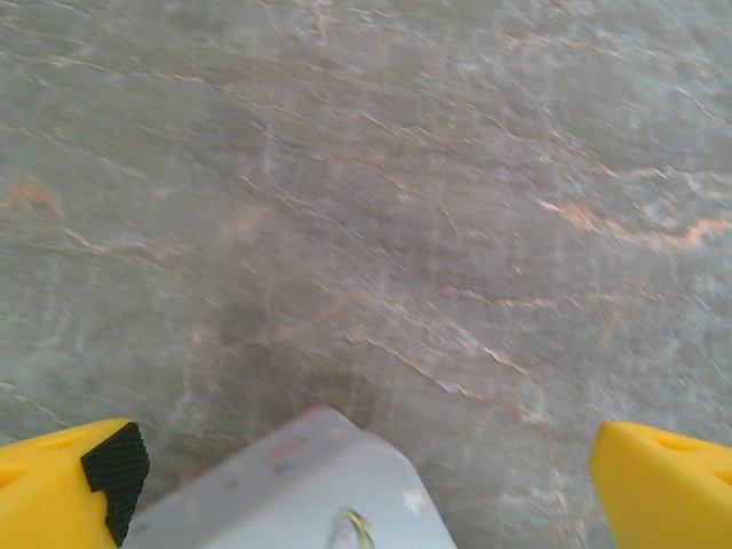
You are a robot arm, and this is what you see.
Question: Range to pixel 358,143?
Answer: 20.0 centimetres

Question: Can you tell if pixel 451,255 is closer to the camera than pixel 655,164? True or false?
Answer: true

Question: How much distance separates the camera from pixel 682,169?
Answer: 24.7 centimetres

